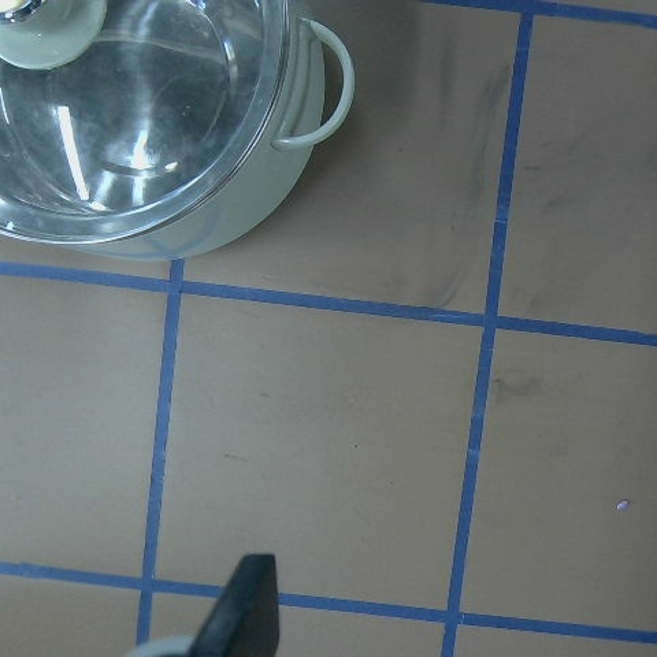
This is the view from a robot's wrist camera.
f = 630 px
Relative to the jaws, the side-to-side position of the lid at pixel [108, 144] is 20.9 centimeters to the left.
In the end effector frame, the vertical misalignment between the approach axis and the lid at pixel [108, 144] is 15.2 centimeters up.
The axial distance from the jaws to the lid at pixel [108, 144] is 25.6 centimeters.
